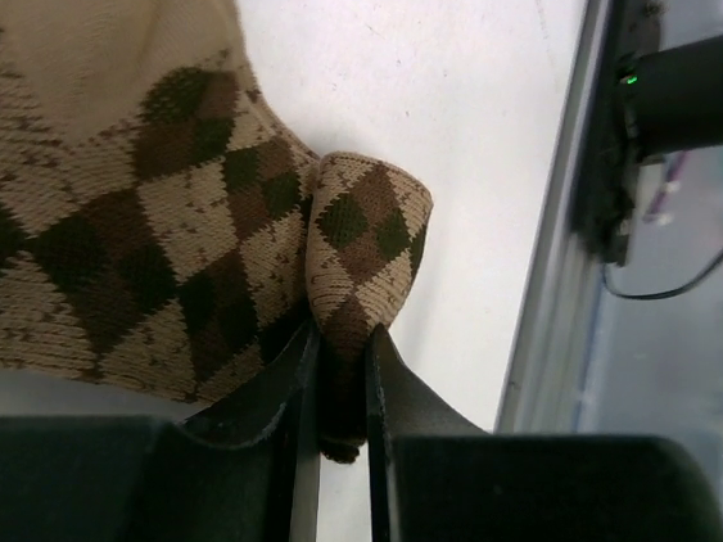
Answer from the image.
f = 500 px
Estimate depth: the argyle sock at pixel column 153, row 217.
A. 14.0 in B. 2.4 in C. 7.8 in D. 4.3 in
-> D
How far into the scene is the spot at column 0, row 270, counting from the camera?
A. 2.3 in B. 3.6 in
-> B
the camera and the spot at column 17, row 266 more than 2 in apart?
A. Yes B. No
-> A
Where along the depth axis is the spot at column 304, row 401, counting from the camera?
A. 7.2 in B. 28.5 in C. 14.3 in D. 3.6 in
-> D
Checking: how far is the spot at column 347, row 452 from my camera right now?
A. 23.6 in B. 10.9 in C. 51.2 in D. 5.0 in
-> D
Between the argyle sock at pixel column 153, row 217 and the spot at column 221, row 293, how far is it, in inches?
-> 1.0 in
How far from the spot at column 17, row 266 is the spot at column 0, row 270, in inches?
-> 0.1 in
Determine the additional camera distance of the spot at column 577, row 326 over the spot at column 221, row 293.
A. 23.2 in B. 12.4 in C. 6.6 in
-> C
